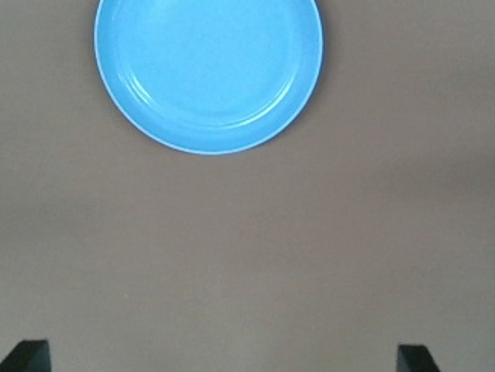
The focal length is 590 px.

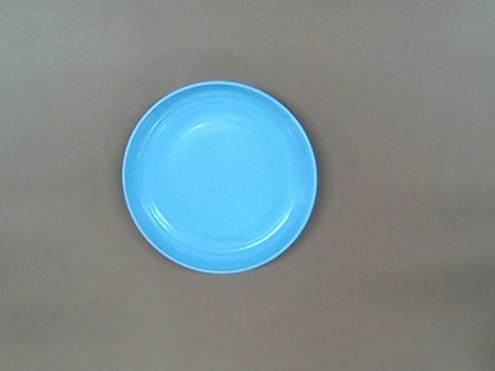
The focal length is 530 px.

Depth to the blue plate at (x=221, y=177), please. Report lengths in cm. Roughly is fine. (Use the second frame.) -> about 56 centimetres
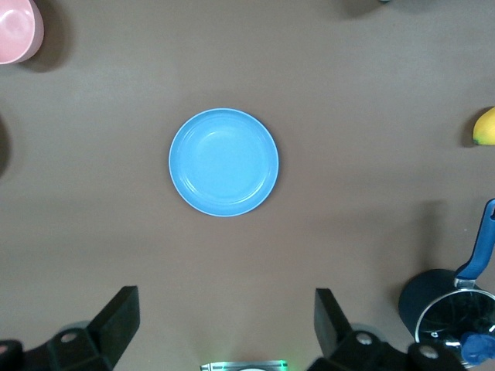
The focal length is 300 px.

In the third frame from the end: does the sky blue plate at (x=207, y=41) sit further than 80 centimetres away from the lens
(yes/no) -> no
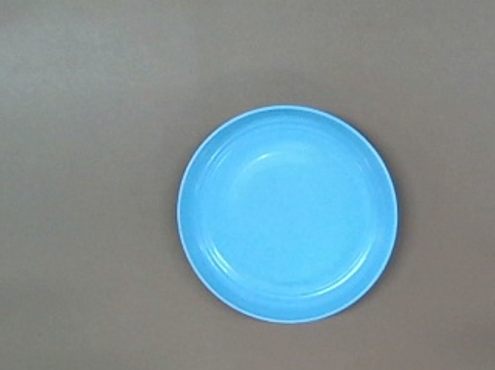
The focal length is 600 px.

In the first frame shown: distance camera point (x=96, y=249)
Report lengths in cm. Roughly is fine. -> about 61 centimetres
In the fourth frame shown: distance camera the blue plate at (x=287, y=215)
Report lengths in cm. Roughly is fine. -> about 56 centimetres
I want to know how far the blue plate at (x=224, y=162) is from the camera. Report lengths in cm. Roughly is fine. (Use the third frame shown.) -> about 55 centimetres
